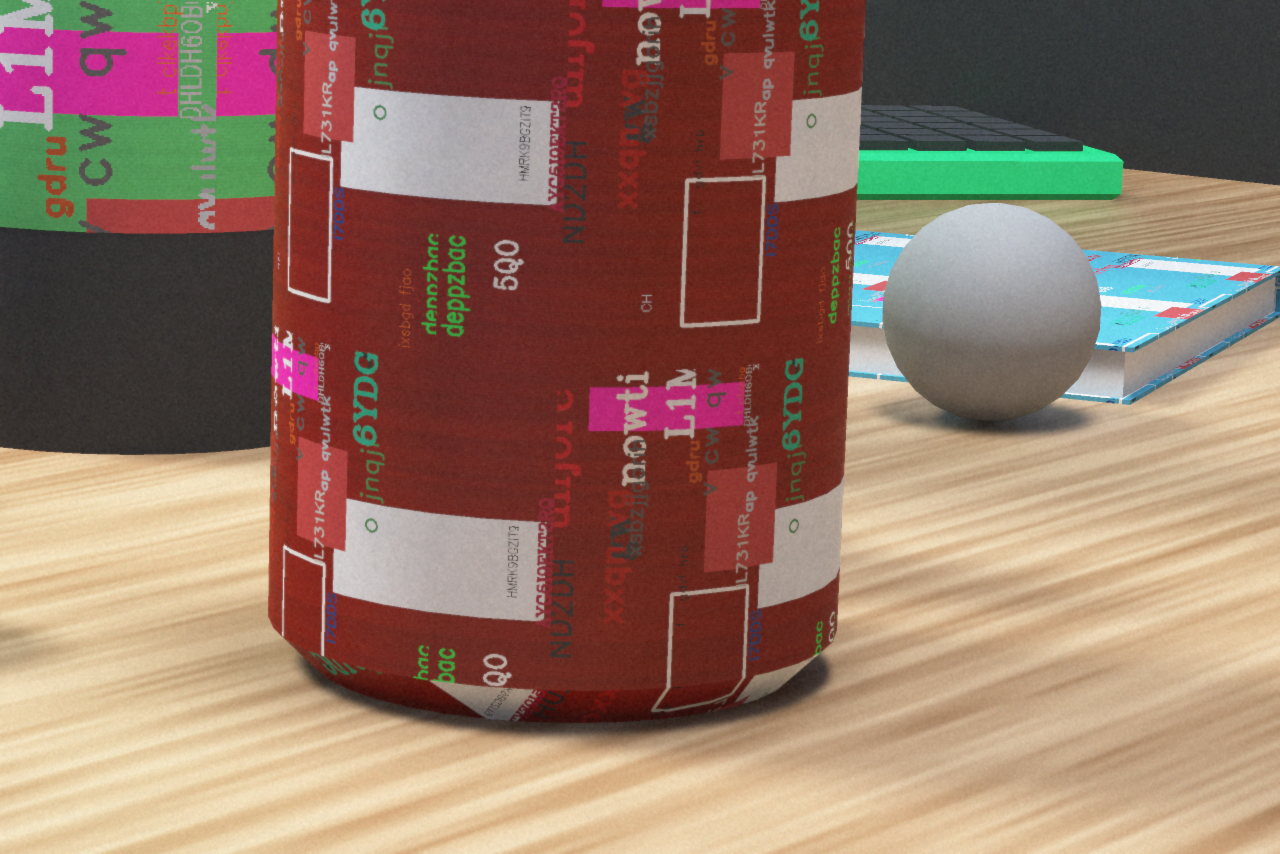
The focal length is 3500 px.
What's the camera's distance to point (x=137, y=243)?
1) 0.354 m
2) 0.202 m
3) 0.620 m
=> 3
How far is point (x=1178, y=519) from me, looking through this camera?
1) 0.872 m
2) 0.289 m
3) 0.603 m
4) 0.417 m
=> 3
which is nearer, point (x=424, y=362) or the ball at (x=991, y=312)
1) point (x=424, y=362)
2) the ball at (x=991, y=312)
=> 1
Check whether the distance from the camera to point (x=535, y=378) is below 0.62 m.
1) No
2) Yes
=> 2
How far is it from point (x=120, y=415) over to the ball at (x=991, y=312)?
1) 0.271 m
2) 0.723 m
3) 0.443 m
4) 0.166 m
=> 4
